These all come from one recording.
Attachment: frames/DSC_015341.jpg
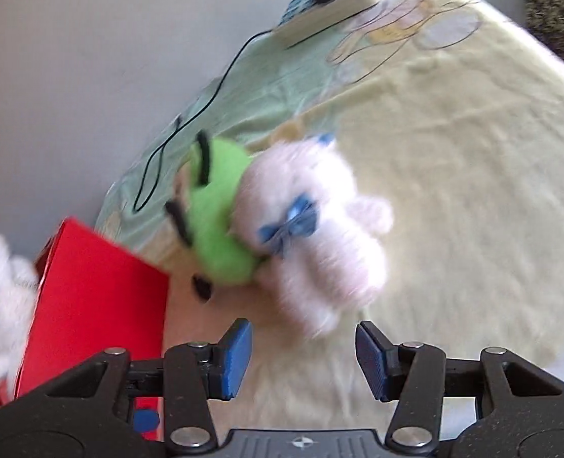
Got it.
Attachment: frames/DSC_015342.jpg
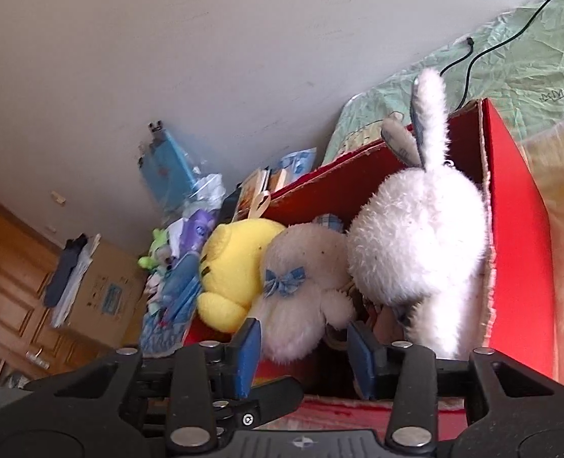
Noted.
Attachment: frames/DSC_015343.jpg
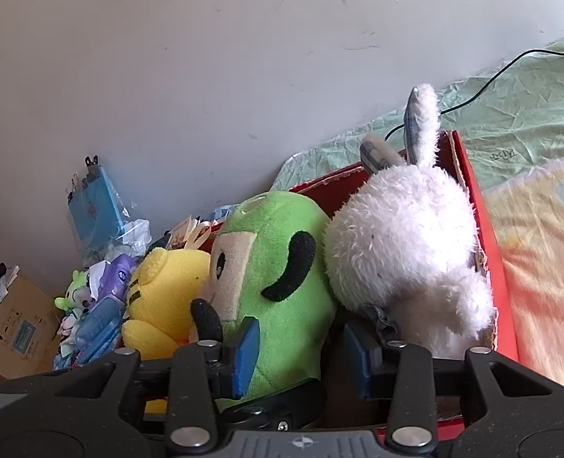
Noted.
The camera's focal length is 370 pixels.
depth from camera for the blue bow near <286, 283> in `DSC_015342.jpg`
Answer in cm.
Its depth is about 26.9 cm.

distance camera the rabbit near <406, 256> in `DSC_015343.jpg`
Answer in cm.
Looks like 13.9 cm.

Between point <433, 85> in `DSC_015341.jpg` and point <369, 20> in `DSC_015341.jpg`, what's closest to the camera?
I'd say point <433, 85> in `DSC_015341.jpg`.

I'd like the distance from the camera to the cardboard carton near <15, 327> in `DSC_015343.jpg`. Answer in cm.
Its depth is about 98.9 cm.

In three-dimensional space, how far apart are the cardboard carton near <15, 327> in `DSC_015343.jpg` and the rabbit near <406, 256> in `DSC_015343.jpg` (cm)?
roughly 129.4 cm

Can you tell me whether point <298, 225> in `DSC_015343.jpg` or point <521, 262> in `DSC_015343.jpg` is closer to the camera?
The closer one is point <298, 225> in `DSC_015343.jpg`.

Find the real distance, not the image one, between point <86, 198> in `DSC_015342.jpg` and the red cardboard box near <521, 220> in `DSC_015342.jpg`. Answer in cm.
Just about 165.2 cm.

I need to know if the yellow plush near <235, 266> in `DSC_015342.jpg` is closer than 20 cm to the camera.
nope

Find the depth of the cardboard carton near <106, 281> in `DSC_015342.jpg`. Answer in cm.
It's about 124.1 cm away.

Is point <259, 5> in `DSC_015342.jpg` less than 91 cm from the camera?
yep

